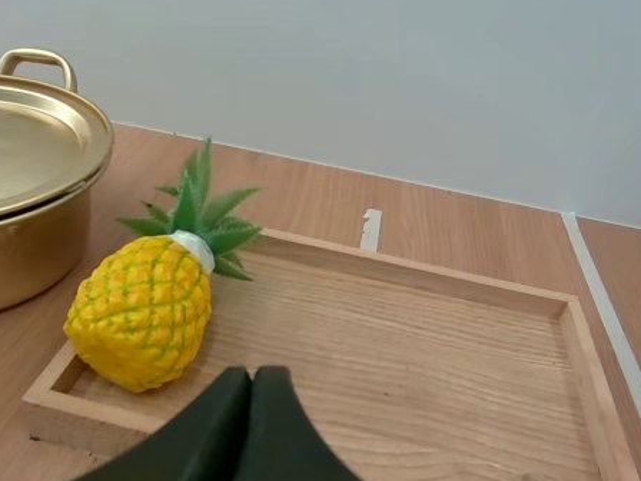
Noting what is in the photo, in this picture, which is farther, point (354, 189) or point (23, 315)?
point (354, 189)

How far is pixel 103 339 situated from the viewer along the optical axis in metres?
0.221

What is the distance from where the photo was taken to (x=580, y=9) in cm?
38.5

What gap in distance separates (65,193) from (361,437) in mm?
184

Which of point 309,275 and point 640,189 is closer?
point 309,275

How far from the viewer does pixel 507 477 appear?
24.8cm

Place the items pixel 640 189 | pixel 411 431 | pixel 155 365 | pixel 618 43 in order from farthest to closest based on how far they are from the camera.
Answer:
pixel 640 189 → pixel 618 43 → pixel 411 431 → pixel 155 365

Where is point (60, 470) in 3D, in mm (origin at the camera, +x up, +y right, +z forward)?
(-96, -108, 228)

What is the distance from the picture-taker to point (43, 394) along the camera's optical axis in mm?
229

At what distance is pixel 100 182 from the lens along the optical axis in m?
0.415

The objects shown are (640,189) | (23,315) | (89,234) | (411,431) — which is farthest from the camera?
(640,189)

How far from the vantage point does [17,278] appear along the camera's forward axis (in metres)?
0.285

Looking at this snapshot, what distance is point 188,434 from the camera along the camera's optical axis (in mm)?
81

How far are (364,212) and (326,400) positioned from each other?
194 mm

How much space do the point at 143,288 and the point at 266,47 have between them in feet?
0.896

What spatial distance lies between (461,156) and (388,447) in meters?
0.282

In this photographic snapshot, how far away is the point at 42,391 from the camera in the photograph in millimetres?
230

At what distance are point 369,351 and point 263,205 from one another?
166 mm

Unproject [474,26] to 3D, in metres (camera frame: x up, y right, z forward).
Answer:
(0.156, 0.112, 0.403)

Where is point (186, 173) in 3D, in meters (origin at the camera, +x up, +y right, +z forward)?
(0.035, -0.070, 0.289)

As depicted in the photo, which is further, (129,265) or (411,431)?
(411,431)

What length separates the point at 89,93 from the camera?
488mm

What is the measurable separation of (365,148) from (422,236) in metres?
0.103
